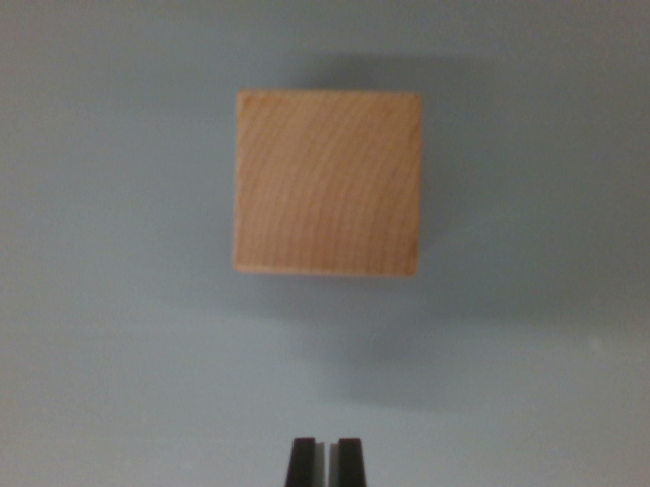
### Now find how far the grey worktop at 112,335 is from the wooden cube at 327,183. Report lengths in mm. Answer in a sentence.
The distance of the wooden cube at 327,183 from the grey worktop at 112,335 is about 89 mm.

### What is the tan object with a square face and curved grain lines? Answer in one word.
Block

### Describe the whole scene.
A single light wooden block with visible grain sits on a plain grey surface, with soft shadows around it. The dark tips of the gripper's two fingers show at the bottom edge of the photo.

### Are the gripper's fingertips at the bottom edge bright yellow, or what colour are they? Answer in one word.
Black

